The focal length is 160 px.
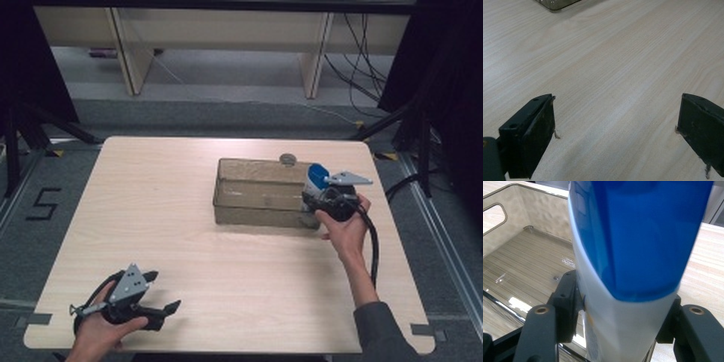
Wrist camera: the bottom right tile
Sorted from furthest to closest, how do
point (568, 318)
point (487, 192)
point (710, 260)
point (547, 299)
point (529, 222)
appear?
1. point (487, 192)
2. point (529, 222)
3. point (710, 260)
4. point (547, 299)
5. point (568, 318)

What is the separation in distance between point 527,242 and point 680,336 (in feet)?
0.87

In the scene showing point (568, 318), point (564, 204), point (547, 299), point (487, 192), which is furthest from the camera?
point (487, 192)

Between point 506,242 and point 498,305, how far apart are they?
19.4cm

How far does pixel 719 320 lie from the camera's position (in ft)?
0.64

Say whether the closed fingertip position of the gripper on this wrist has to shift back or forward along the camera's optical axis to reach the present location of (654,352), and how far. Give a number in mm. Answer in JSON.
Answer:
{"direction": "forward", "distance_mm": 56}

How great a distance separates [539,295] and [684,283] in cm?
19.2

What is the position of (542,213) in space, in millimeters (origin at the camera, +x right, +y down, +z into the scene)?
(-99, -94, 261)

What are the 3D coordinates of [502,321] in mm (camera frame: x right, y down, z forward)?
(-116, 57, 179)

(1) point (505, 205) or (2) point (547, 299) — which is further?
(1) point (505, 205)

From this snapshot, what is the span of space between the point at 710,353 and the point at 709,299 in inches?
7.61

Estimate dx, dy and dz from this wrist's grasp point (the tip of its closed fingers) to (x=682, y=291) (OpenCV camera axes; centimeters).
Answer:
(10.0, 1.9, 10.5)

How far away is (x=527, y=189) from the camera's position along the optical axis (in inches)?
9.36

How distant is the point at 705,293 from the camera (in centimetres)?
21.8

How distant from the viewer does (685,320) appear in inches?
2.62

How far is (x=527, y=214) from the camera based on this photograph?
27.6 centimetres

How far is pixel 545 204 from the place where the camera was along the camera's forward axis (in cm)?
24.5

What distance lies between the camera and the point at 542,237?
27.8 centimetres

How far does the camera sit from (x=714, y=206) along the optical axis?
134.3cm

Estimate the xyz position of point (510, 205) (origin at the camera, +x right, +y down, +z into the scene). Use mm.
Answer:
(-147, -104, 247)

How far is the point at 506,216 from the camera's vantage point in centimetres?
24.9

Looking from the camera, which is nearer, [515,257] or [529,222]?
[515,257]

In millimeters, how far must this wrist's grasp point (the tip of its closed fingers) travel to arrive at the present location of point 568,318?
47

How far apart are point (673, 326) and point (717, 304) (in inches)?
6.73

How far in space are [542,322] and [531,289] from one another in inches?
6.56

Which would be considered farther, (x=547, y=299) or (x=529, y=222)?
(x=529, y=222)

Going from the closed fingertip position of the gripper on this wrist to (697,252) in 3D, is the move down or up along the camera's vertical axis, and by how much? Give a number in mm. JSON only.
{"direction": "up", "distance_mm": 37}
